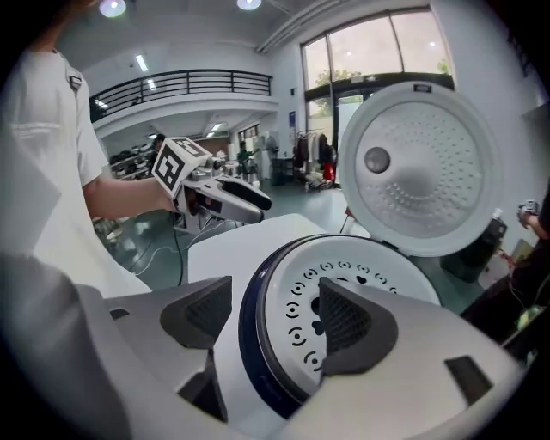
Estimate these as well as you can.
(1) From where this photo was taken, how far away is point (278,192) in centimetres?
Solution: 337 centimetres
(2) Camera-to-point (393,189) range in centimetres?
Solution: 17 centimetres
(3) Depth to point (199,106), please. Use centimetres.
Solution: 257 centimetres
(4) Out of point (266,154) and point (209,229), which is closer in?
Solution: point (209,229)
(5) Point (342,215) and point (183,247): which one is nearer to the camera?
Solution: point (183,247)
